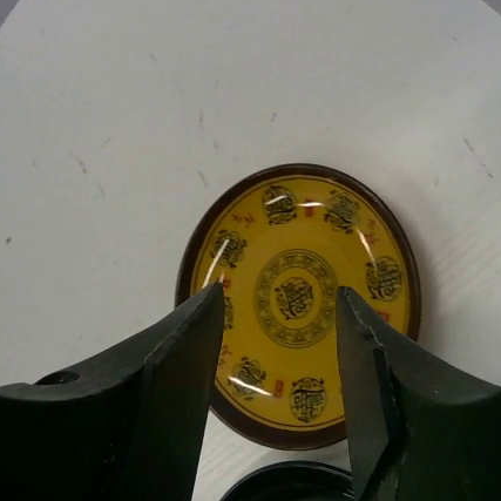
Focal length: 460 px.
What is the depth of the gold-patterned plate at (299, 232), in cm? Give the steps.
True size ≈ 14.9 cm
Opposite edges: (213, 410), (371, 191)
Apparent size = √((371 − 213)² + (410 − 191)²) = 270 px
Distance from the camera = focal length × true size ÷ apparent size = 460 × 14.9 ÷ 270 = 25.4 cm
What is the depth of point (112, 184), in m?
0.352
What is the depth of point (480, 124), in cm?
22.5
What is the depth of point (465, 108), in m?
0.230
